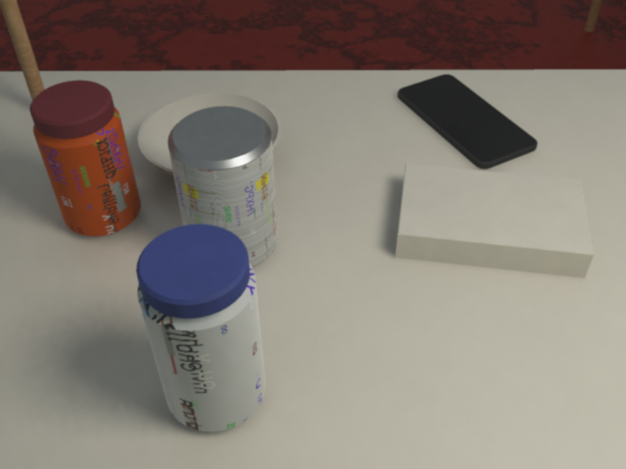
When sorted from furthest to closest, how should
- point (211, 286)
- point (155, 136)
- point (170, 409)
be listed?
point (155, 136) > point (170, 409) > point (211, 286)

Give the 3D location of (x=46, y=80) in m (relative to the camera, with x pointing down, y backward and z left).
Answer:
(-0.166, -0.758, 0.287)

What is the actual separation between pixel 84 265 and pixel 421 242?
10.51 inches

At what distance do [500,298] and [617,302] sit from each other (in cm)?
8.7

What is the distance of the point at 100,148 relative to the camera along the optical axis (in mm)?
524

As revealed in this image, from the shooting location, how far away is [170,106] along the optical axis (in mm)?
671

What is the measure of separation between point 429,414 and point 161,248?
0.207 m

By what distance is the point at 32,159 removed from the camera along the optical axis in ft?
2.163

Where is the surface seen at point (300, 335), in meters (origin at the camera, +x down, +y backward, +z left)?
(0.073, -0.508, 0.009)

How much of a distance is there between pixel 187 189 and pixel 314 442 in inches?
7.64

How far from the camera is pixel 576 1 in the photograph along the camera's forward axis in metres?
2.385

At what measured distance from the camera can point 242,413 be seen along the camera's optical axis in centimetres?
44.5

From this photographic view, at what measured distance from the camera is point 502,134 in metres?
0.666

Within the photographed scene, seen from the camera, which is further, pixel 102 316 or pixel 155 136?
pixel 155 136

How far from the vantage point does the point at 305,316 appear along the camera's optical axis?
521mm

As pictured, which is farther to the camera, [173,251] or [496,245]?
[496,245]

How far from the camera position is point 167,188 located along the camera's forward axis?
0.627m
